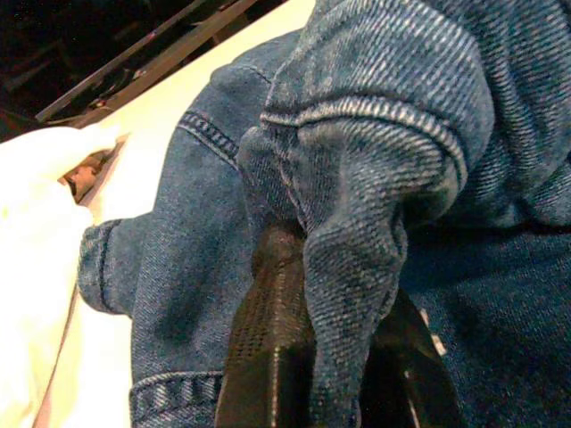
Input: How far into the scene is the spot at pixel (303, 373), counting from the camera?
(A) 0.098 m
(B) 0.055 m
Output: (B)
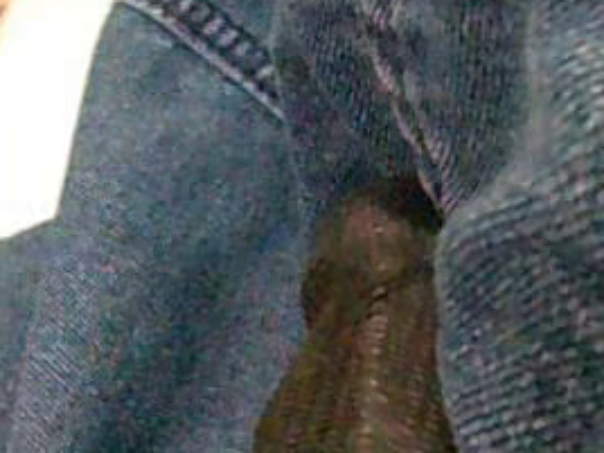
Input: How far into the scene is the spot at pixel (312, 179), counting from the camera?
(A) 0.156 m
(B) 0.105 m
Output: (B)
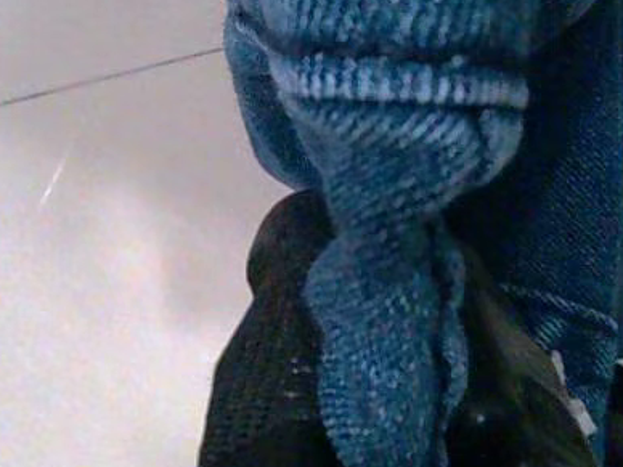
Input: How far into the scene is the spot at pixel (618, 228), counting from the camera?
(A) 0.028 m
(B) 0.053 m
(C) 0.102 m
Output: (C)
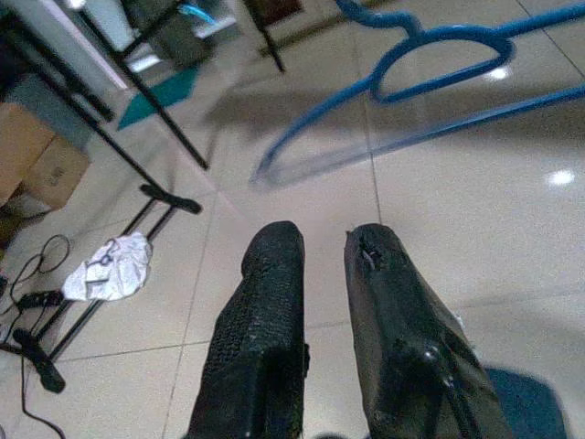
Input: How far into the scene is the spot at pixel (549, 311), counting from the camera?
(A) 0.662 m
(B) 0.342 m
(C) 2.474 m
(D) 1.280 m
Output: (A)
